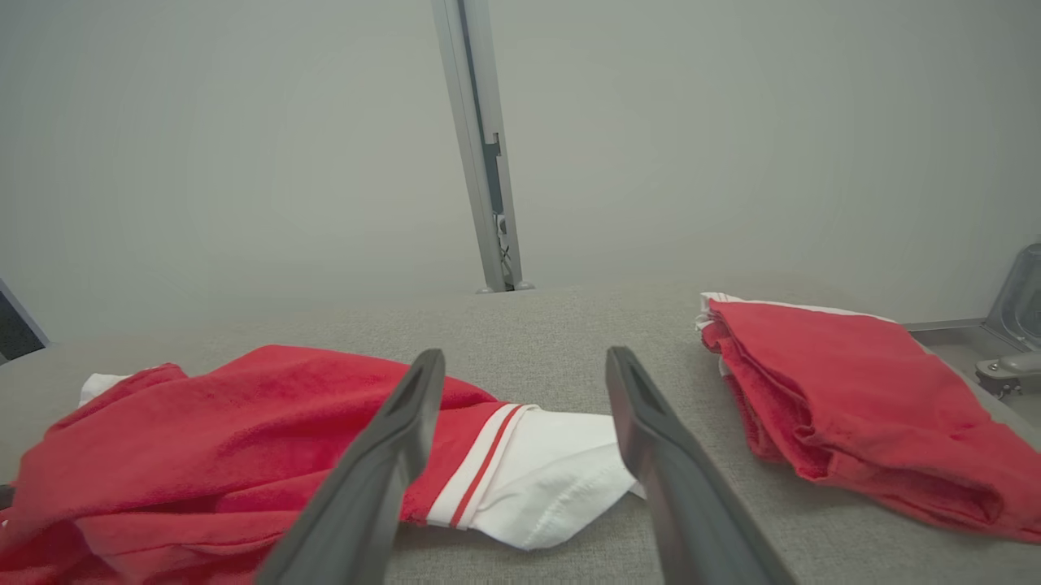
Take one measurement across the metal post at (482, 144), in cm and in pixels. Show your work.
Physical span ≈ 7.0 cm
Opposite edges: (459, 148), (502, 141)
Span in the image = √((502 − 459)² + (148 − 141)²) = 44 px
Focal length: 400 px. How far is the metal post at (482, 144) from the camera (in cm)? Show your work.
Depth = focal length × physical span / span in the image = 400 × 7.0 / 44 = 63.6 cm
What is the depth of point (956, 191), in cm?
64.2
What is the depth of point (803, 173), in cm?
64.4
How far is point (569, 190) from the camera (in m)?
0.68
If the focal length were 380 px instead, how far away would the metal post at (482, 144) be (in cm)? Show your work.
Depth = focal length × physical span / span in the image = 380 × 7.0 / 44 = 60.5 cm
